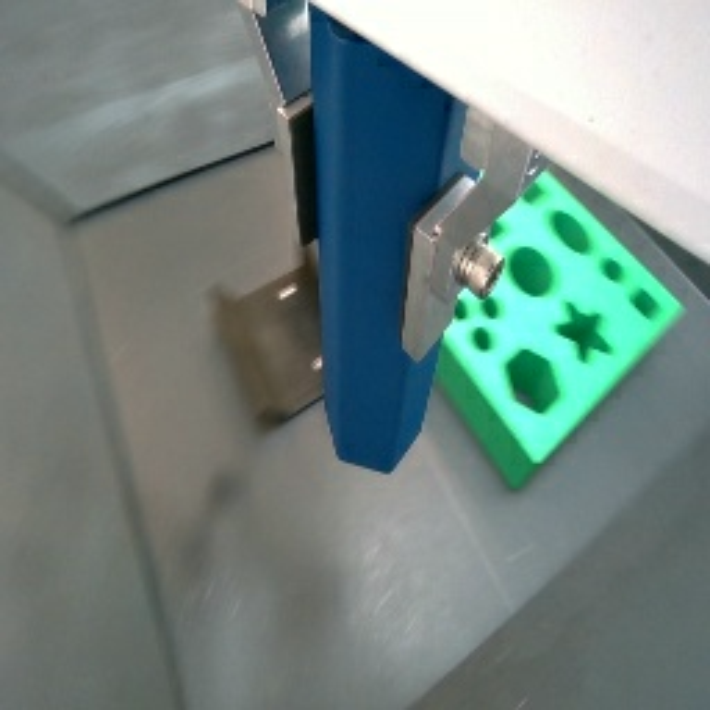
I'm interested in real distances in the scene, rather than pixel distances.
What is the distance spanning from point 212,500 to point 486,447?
253mm

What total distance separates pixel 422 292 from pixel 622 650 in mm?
286

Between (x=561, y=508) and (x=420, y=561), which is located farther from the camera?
(x=561, y=508)

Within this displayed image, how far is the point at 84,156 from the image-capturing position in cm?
49.8

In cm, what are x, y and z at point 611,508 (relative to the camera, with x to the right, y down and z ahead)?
(24.3, 10.6, 39.3)

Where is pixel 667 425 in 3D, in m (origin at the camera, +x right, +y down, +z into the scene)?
(0.324, 0.054, 0.433)

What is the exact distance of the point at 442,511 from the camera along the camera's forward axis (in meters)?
0.384

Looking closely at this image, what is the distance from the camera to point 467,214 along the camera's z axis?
4.15 inches

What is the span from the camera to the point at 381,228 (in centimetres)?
12.2

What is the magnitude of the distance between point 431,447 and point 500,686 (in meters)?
0.156

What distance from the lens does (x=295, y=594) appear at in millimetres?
349

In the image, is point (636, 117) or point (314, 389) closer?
point (636, 117)

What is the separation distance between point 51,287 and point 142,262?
9.0 cm

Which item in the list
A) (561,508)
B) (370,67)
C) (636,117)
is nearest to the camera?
(636,117)

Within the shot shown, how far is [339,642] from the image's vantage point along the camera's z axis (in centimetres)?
33.6

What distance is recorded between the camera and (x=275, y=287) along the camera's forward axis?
470mm

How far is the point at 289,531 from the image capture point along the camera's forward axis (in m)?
0.370

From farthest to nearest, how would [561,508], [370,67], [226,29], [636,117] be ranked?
[226,29] → [561,508] → [370,67] → [636,117]

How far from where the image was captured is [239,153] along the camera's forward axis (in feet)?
1.845

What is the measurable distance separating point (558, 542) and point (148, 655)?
0.338 m

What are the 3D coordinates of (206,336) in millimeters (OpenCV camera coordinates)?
(-145, -14, 447)

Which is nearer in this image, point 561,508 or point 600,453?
point 561,508

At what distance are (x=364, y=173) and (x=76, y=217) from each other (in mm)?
513
